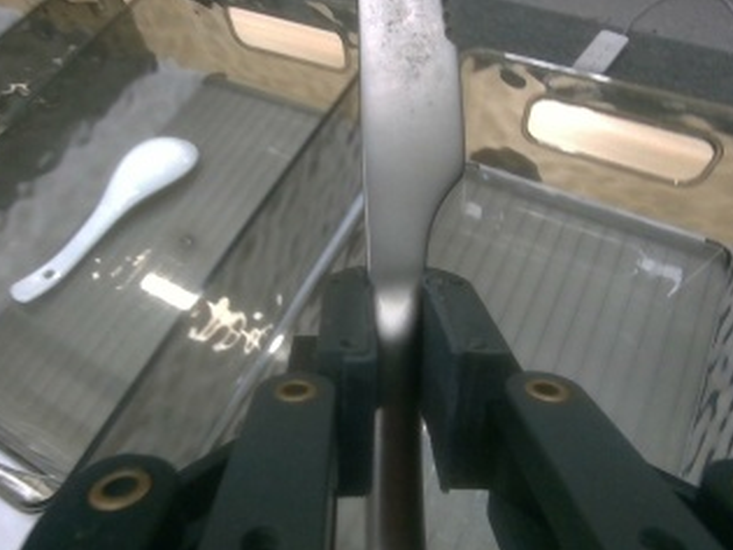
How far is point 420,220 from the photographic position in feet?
0.282

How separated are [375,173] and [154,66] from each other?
28.3 cm

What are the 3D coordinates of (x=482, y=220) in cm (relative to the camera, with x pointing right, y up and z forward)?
(6.3, 3.0, 27.8)

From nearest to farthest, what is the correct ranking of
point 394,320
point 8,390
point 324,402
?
point 324,402 < point 394,320 < point 8,390

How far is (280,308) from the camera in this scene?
249mm

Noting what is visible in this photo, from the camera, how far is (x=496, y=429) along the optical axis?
2.81 inches

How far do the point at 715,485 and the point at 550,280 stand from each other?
211 millimetres

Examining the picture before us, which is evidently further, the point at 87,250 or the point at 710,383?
the point at 87,250

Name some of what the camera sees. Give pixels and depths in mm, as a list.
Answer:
- blade (410, 136): 88 mm

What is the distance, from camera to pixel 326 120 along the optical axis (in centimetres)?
22.2

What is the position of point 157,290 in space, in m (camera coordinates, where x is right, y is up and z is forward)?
(-0.115, -0.008, 0.271)

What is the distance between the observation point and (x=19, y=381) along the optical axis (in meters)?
0.252

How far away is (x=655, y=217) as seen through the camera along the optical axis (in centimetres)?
26.4

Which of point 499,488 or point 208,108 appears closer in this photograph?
point 499,488

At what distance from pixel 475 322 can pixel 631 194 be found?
0.222m

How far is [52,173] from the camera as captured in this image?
0.272 m

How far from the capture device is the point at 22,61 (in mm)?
286

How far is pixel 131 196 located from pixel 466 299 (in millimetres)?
261
